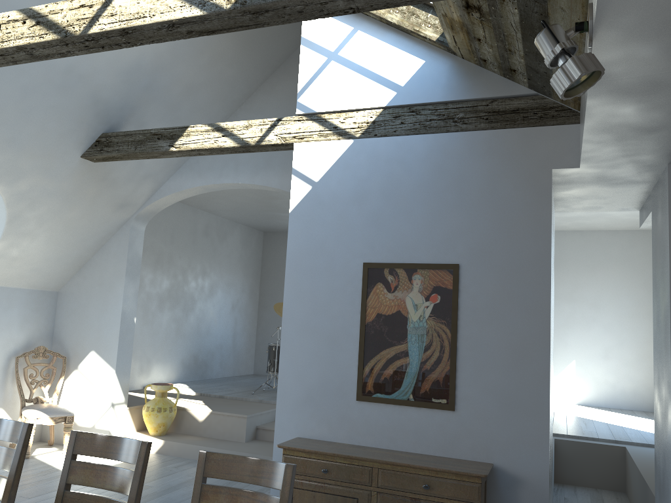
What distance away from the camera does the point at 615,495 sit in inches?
238

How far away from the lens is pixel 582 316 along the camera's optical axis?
32.1 ft

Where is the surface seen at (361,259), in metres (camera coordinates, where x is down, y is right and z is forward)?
(0.06, 0.20, 4.52)

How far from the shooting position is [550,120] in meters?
4.17

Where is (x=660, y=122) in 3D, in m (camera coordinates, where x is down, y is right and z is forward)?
(-0.69, 1.75, 3.12)

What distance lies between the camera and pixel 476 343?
4.12 m

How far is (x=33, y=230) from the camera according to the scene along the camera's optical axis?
6151 mm

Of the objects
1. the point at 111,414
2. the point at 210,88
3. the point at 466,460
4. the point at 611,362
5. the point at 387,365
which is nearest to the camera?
the point at 466,460

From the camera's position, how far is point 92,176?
6.07 meters

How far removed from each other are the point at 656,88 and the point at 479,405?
2328 mm

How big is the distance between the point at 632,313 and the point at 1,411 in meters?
9.16

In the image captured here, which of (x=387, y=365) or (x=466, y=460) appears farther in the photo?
(x=387, y=365)

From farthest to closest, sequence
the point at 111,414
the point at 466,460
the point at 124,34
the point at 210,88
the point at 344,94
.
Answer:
1. the point at 111,414
2. the point at 210,88
3. the point at 344,94
4. the point at 466,460
5. the point at 124,34

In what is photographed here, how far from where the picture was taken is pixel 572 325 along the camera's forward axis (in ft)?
32.2

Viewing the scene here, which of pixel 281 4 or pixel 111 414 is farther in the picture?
pixel 111 414

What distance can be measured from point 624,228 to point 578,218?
1.16 metres

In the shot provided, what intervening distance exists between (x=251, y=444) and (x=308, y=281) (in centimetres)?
302

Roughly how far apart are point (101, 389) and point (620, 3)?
6563 millimetres

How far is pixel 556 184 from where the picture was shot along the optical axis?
177 inches

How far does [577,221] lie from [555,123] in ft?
18.5

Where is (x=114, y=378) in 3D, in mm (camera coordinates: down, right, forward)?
(1478, -2578, 6775)

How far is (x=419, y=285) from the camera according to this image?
4.33 m

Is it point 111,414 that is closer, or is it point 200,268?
point 111,414
